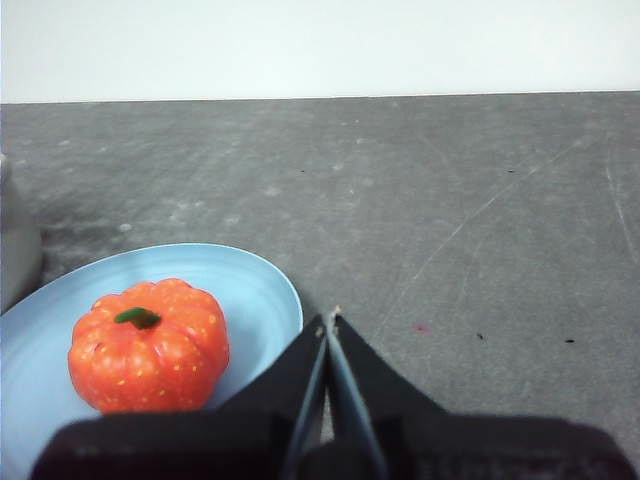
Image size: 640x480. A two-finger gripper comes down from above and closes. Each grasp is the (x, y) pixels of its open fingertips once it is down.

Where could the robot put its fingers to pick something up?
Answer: [[62, 387], [231, 314]]

